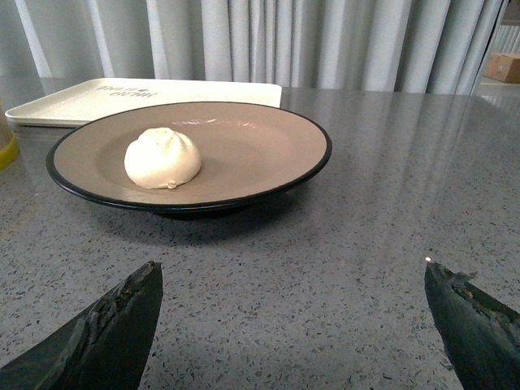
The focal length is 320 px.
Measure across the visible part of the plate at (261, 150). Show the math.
True size: about 20.1 cm
Opposite edges: (46, 162), (330, 153)
Size in pixels = sqrt((330 - 46)^2 + (162 - 153)^2) = 284 px
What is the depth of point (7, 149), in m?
0.337
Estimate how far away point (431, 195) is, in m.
0.291
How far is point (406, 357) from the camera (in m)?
0.153
